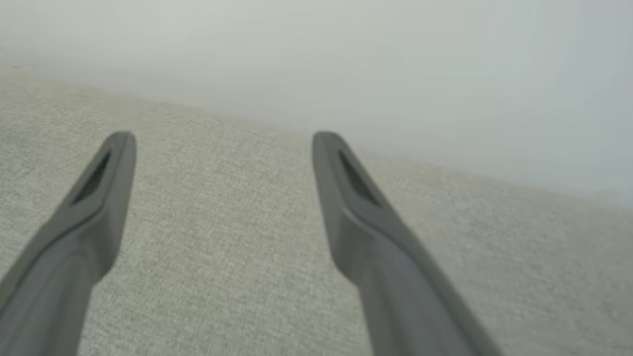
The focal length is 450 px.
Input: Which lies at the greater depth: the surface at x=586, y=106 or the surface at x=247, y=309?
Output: The surface at x=586, y=106
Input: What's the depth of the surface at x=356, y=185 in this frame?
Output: Around 9.5cm
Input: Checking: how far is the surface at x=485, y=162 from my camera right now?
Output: Around 49.7cm
